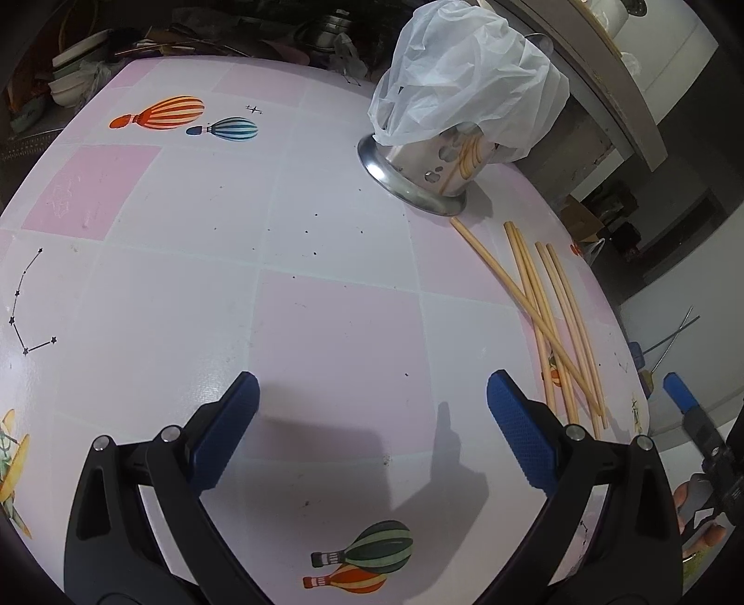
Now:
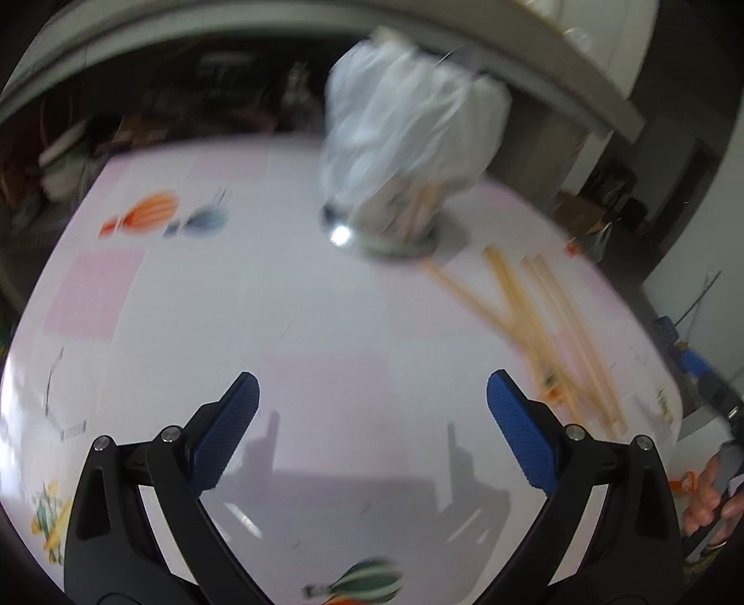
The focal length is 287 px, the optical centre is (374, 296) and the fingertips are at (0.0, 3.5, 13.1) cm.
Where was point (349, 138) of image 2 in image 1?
[416, 80]
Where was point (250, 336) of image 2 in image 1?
[270, 255]
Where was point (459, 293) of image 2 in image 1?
[481, 256]
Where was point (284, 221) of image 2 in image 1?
[318, 146]
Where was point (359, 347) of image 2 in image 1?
[387, 286]
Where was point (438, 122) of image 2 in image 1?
[516, 89]
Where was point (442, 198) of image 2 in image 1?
[483, 165]
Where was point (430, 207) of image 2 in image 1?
[466, 170]
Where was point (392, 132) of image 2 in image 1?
[468, 84]
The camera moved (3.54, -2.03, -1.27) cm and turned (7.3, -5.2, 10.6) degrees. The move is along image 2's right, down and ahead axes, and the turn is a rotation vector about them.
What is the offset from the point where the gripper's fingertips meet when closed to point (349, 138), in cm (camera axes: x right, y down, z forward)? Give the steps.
Match in image 1: (416, 80)
Lens distortion: large, but it has little effect on this depth
With the camera's turn undone = (416, 80) rotated by (-7.3, 5.2, -10.6) degrees = (404, 125)
Shift in x = 404 - 349 = 55 px
Pixels from centre = 404 - 374 = 30 px
Depth = (focal length * move right - pixels from centre * move ahead) / shift = (287 * 3.54 - 30 * (-1.27)) / 55 = (1015.98 - (-38.1)) / 55 = 1054.08 / 55 = 19.2 cm
Right of the camera ≈ -1.8 cm
Down from the camera ≈ -11.8 cm
Offset = (right, down, depth) - fingertips = (-1.8, -11.8, 19.2) - (0.0, 3.5, 13.1) = (-1.8, -15.3, 6.1) cm
Between the fingers? no
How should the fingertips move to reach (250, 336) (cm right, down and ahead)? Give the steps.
Match in image 1: (270, 255)
Lens distortion: too large to triangulate
Estimated depth ≈ 17.1 cm
Right of the camera ≈ -7.9 cm
Down from the camera ≈ 2.6 cm
Offset = (right, down, depth) - fingertips = (-7.9, 2.6, 17.1) - (0.0, 3.5, 13.1) = (-7.9, -0.9, 4.0) cm
Between the fingers? no
